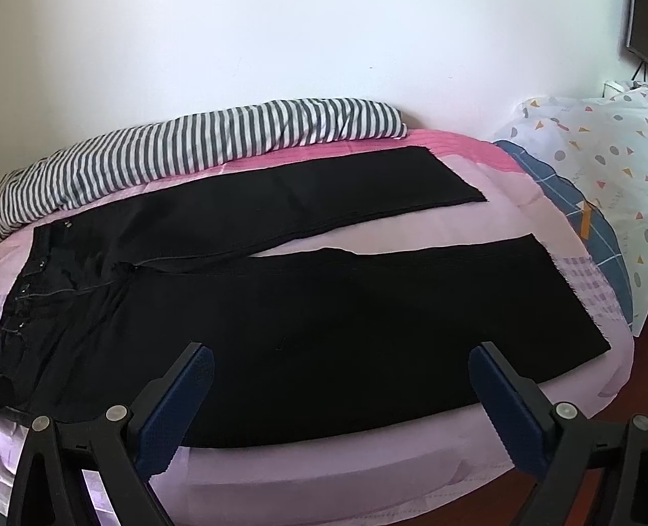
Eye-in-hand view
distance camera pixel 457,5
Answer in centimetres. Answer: approx. 48.9 cm
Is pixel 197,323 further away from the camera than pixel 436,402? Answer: yep
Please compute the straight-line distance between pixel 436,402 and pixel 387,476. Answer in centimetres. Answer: approx. 7.3 cm
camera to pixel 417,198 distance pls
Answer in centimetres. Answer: approx. 43.3 cm
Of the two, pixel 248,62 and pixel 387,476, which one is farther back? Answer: pixel 248,62
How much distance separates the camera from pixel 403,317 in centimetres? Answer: approx. 28.6 cm
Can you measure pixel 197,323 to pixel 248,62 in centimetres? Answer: approx. 52.6 cm
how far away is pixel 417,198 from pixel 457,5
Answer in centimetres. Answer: approx. 52.4 cm
